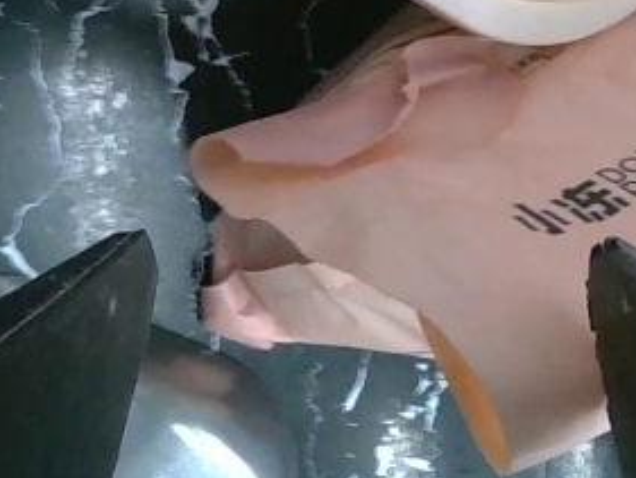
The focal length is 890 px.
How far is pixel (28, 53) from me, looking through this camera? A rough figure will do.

26 centimeters

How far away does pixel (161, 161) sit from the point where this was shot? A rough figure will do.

29 centimeters

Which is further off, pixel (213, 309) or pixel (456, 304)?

Pixel (213, 309)

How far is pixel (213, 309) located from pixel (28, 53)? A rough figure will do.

10 centimeters

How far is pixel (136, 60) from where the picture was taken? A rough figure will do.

27 centimeters

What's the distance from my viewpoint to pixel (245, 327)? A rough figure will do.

31 centimeters

